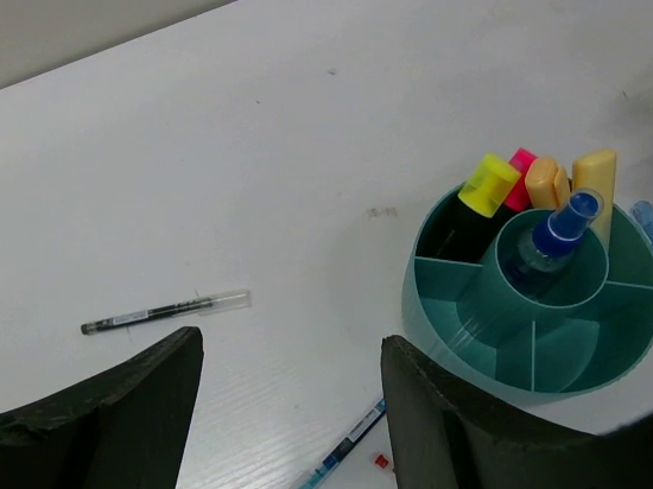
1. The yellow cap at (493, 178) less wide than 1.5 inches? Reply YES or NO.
YES
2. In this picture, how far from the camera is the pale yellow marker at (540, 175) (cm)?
26.6 centimetres
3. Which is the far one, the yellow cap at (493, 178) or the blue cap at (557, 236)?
the yellow cap
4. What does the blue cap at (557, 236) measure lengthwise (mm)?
42 millimetres
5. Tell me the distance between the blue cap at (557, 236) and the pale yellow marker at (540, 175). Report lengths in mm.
42 millimetres
